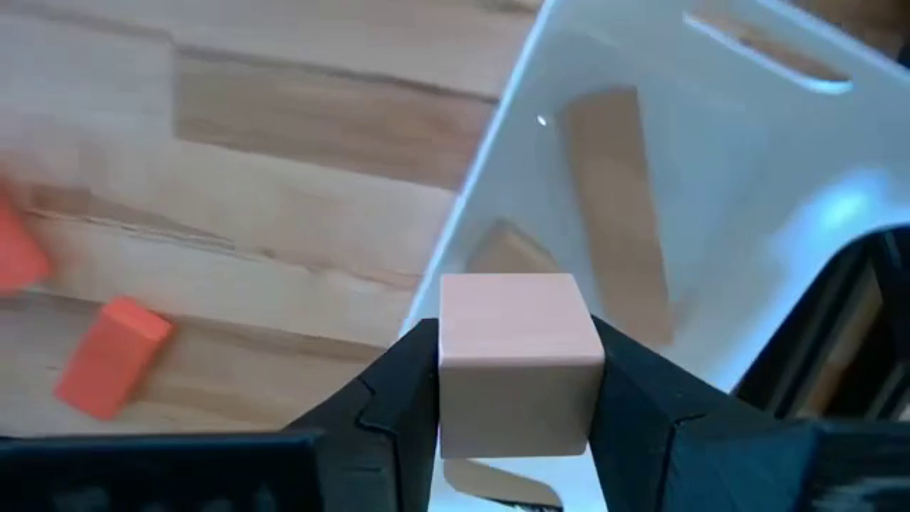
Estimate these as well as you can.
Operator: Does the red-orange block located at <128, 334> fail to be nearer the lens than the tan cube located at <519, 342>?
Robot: yes
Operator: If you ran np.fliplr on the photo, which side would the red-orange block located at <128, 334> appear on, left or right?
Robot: right
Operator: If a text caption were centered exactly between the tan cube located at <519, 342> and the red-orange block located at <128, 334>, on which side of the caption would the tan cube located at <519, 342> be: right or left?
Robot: right
